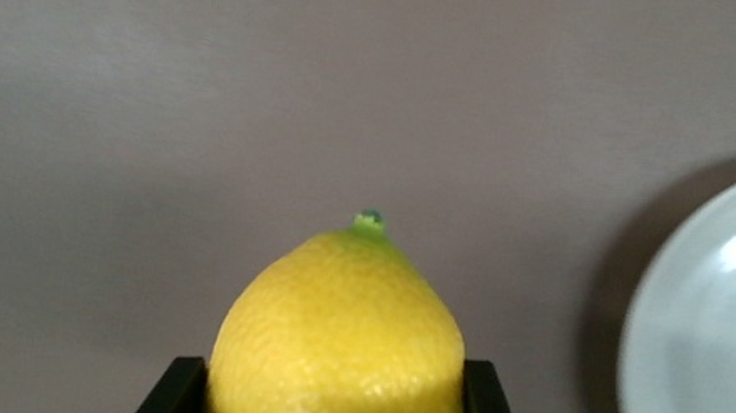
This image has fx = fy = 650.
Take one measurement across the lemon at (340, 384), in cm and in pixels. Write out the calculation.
Real size ≈ 5.5 cm
Endpoints: (208, 383), (460, 386)
Size in pixels = √((460 − 208)² + (386 − 383)²) = 252 px
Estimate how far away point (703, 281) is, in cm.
30.8
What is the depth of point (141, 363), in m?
0.316
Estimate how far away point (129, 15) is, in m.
0.309
